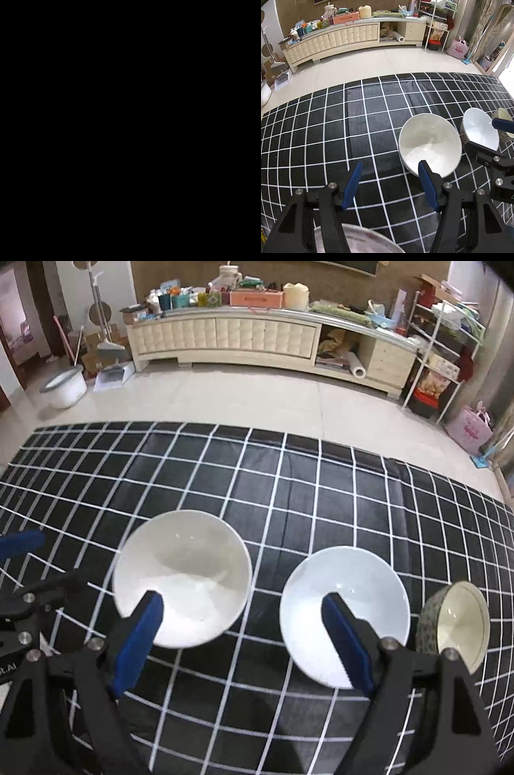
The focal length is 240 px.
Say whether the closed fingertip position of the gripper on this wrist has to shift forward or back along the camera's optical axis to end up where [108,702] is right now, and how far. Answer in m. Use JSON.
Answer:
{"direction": "back", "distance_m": 0.085}

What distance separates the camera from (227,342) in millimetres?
1121

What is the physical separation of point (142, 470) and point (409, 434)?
1.343 metres

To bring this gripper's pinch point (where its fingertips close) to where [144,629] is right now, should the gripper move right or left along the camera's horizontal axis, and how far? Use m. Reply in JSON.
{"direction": "left", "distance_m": 0.038}

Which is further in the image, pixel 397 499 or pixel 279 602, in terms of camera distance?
pixel 397 499

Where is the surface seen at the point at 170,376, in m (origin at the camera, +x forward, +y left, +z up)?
(1.217, 0.511, 0.864)

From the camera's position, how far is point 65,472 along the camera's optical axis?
289mm

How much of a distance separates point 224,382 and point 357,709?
1.406 m

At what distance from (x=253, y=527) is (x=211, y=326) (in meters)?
1.349

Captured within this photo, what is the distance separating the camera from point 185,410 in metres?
1.043

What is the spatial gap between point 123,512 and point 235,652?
0.204 m

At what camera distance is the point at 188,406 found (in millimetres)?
1062

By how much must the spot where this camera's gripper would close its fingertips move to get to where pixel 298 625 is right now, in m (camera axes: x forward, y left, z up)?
(0.060, -0.043, -0.048)

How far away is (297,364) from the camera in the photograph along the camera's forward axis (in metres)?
1.198

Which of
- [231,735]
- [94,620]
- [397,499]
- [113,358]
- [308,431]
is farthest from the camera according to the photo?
[113,358]

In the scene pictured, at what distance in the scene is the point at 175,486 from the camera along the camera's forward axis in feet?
0.926

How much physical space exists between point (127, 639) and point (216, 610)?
0.138 m

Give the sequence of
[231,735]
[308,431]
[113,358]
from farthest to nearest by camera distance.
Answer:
[113,358], [308,431], [231,735]

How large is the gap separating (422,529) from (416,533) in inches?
0.58

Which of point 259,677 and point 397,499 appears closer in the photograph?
point 259,677

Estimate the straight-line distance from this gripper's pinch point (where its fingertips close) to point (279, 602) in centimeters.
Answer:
10.6

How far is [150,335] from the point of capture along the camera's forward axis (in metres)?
1.047

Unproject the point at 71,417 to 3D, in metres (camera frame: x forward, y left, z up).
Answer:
(1.043, 1.104, 0.625)

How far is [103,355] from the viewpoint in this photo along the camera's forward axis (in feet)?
3.594

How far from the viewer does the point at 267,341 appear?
109.5cm

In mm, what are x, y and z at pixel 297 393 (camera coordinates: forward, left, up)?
(1155, -221, 662)

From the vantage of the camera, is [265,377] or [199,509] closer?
[199,509]
